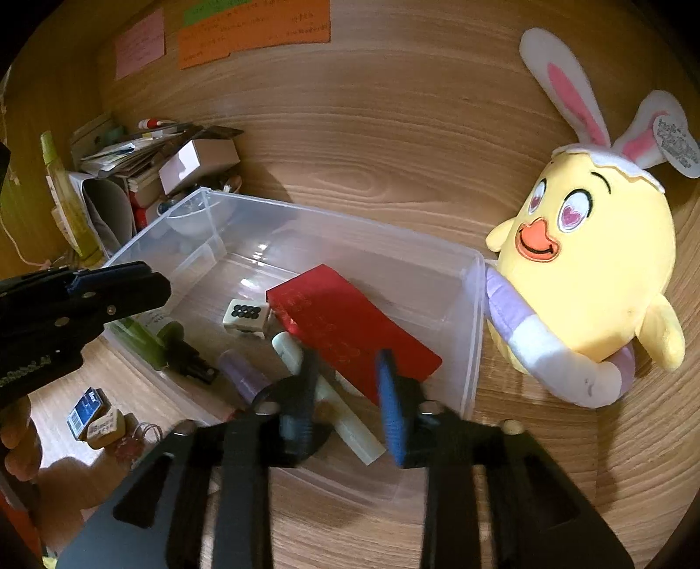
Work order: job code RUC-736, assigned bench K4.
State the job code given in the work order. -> The job code is RUC-736.
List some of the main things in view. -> plastic bin, plush toy, red envelope, green bottle, paper notes, gripper
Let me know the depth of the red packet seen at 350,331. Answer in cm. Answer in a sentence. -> I'd say 17.3 centimetres.
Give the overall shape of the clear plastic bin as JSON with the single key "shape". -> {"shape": "rectangular"}
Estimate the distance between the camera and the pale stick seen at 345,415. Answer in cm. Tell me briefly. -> Depth: 14.8 centimetres.
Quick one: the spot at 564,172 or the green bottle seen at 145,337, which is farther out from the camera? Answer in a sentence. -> The green bottle seen at 145,337 is the farther one.
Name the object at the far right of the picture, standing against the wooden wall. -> a yellow chick plush with bunny ears
